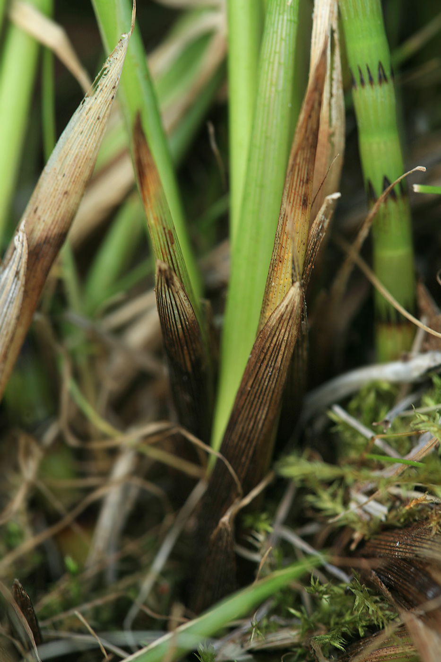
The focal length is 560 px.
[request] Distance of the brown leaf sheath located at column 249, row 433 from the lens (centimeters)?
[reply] 6.7 centimeters
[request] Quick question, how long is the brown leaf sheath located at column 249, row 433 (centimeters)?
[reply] 4.0 centimeters
